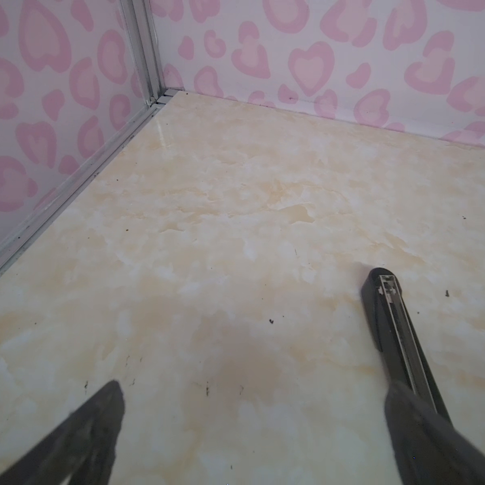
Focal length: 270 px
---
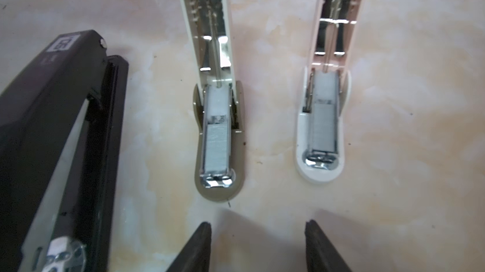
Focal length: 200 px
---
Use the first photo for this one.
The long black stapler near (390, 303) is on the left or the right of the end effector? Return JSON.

{"result": "right"}

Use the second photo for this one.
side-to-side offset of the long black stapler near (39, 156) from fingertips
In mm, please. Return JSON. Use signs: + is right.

{"right_mm": -91}

